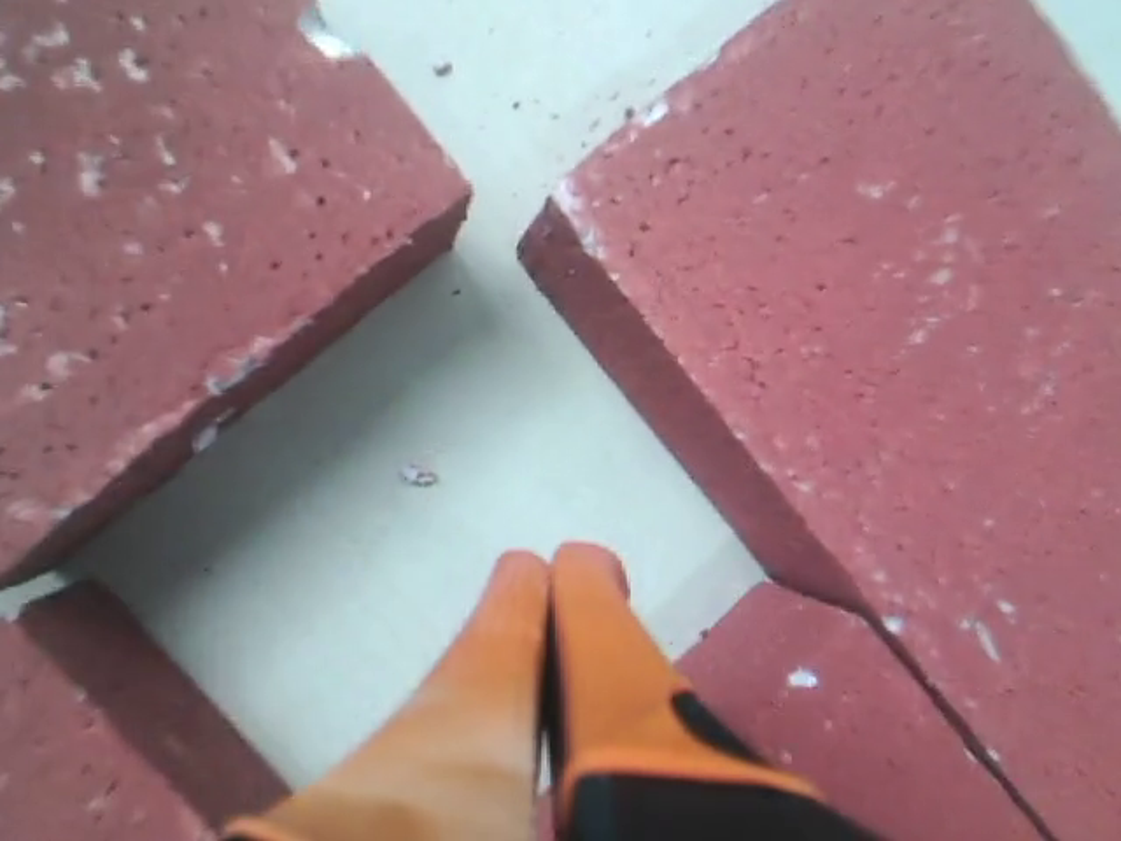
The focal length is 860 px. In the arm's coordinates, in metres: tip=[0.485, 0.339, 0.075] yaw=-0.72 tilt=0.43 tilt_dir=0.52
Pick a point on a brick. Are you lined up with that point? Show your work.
Brick: pixel (219, 191)
Going straight down, the gripper lands at: (490, 530)
Gap right in the picture ≈ -0.057 m
Gap up in the picture ≈ 0.067 m
Picture right, in the arm's axes = (cos(yaw), sin(yaw)) = (cos(-0.72), sin(-0.72)) = (0.752, -0.659)
Picture up, in the arm's axes = (-sin(yaw), cos(yaw)) = (0.659, 0.752)
Move = gap right · picture right + gap up · picture up = -0.057 · (0.752, -0.659) + 0.067 · (0.659, 0.752) = (0.001, 0.088) m
Target = tip + move = (0.485, 0.339) + (0.001, 0.088) = (0.486, 0.427) m
Length of the move = √(0.001² + 0.088²) = 0.088 m
Lined up (within 0.02 m)? 0.088 ≥ 0.02, so no
